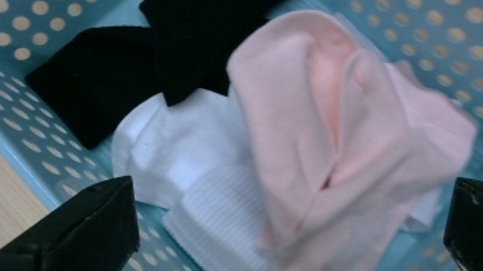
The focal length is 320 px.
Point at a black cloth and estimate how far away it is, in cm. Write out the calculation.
Location: (135, 60)
Edges: (45, 102), (271, 10)
Size in the image = sqrt((271 - 45)^2 + (102 - 10)^2) = 244 px
Real size ≈ 16.7 cm
Distance = focal length * real size / size in the image = 320 * 16.7 / 244 = 21.9 cm
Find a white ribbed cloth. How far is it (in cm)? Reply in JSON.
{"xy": [202, 204], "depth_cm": 19.3}
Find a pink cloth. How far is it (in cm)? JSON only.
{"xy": [349, 167], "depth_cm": 18.2}
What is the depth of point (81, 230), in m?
0.06
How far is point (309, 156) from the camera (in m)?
0.17
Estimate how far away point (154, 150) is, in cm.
19.9
